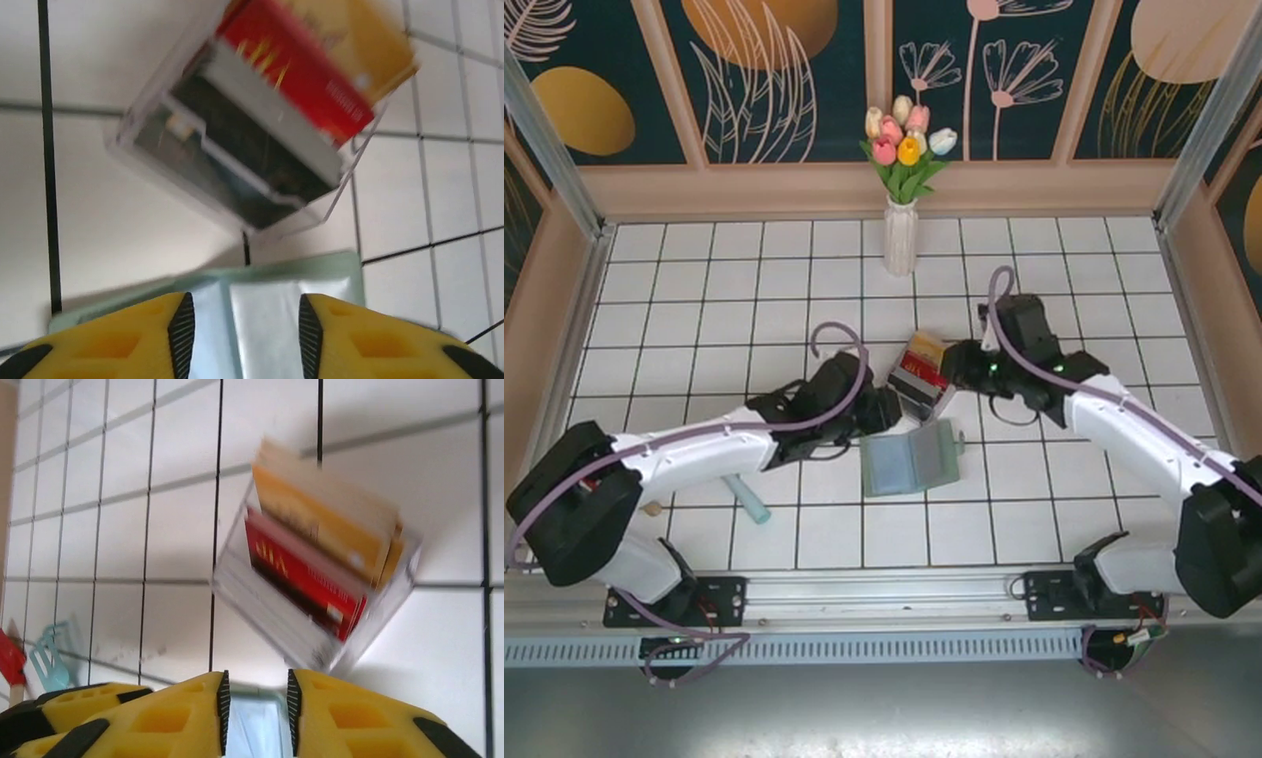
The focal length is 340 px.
Between the red card located at <299, 58> and the yellow card located at <351, 14>, how far is it, in m? Leave out the unit.
Answer:
0.033
what is distance of the box located at <166, 140> to the camera
In m, please. Leave out the unit.
Answer:
0.153
I'd like to know which is nearer the camera: the spot at <179, 227> or the card holder located at <235, 152>.
Answer:
card holder located at <235, 152>
How far away from the viewer does the yellow card located at <351, 14> sit, in m? Leave out the unit.
Answer:
0.161
Looking from the camera, how much further away is the spot at <494, 49> than the spot at <208, 176>, in m? Leave out the unit.
Answer:
0.266
